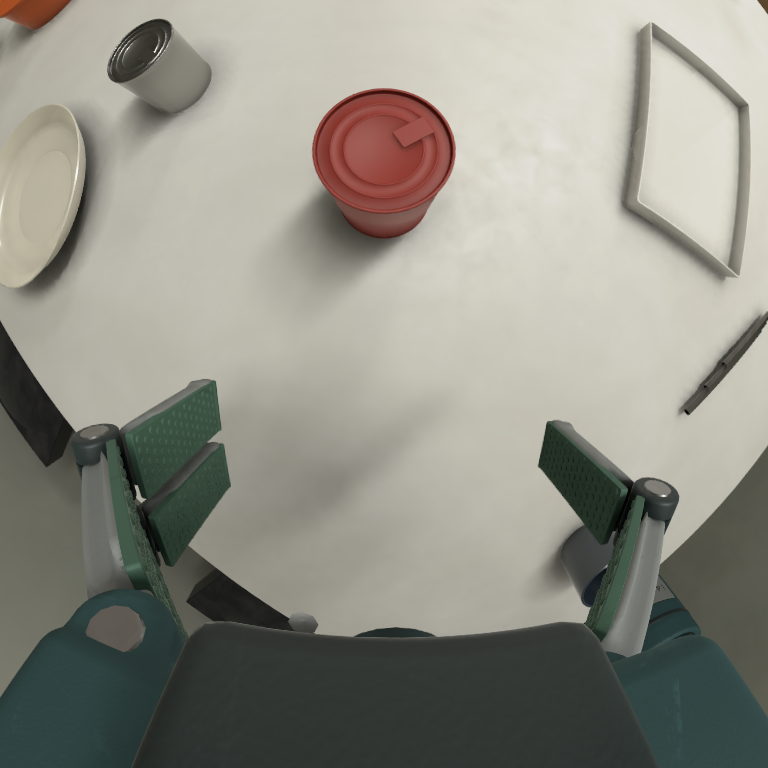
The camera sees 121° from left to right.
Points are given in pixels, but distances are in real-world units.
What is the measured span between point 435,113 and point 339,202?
90 millimetres

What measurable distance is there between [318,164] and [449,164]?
0.275ft

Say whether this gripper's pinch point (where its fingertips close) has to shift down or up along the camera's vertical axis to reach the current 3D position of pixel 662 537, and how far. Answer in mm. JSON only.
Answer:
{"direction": "down", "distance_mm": 21}

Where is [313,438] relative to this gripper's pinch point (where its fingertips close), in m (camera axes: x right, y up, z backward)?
(-0.079, -0.033, -0.228)

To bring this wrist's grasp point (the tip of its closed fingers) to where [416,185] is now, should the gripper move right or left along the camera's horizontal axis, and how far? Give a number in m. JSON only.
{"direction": "right", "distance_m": 0.021}

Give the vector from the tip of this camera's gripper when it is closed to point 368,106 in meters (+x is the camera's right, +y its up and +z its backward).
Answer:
(-0.010, 0.210, -0.015)

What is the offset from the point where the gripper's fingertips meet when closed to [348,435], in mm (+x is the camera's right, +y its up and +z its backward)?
(-39, -28, -227)

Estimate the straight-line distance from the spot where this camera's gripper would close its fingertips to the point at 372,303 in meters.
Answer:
0.217

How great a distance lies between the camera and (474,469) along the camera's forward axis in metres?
0.413

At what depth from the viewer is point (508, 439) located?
40.2 cm

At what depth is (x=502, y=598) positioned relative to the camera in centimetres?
48.2

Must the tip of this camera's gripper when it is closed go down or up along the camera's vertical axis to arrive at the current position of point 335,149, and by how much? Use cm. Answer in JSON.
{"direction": "up", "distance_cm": 18.0}

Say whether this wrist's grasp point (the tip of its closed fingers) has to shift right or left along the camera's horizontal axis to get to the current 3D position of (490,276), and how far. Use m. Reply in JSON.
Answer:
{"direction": "right", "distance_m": 0.110}

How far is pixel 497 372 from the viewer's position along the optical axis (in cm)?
38.0

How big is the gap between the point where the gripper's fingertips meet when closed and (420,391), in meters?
0.217

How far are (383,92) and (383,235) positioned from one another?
14.6cm

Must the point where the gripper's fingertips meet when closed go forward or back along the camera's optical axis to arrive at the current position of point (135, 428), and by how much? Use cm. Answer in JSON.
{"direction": "back", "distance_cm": 6.9}

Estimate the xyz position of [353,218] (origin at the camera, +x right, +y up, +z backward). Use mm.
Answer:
(-24, 130, -263)

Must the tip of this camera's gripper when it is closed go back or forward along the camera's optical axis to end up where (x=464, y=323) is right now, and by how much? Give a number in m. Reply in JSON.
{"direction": "forward", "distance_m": 0.192}

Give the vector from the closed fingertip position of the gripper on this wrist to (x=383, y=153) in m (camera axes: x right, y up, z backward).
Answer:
(0.000, 0.176, -0.025)
